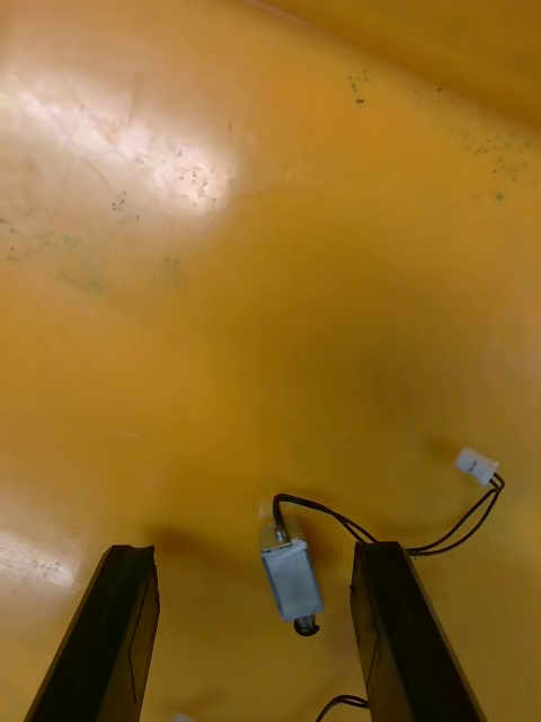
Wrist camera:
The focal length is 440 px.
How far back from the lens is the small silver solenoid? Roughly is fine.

From the lens, the small silver solenoid is about 10 cm away.

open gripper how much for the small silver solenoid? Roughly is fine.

The physical width of the small silver solenoid comes out to 1 cm.

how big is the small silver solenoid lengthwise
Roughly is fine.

Tip to tip, the small silver solenoid measures about 3 cm.

